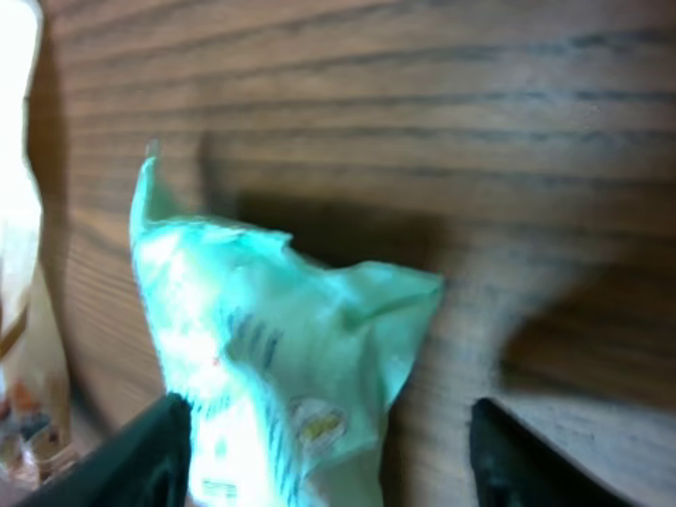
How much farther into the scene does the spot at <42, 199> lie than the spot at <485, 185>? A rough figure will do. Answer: 88 mm
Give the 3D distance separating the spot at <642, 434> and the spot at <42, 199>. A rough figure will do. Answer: 200 mm
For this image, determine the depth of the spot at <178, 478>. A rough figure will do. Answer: 77 mm
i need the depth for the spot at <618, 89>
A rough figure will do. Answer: 70 mm
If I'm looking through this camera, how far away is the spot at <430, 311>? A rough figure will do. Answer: 98 mm
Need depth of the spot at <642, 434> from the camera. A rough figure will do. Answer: 89 mm
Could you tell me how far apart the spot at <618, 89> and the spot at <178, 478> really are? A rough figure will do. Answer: 95 mm
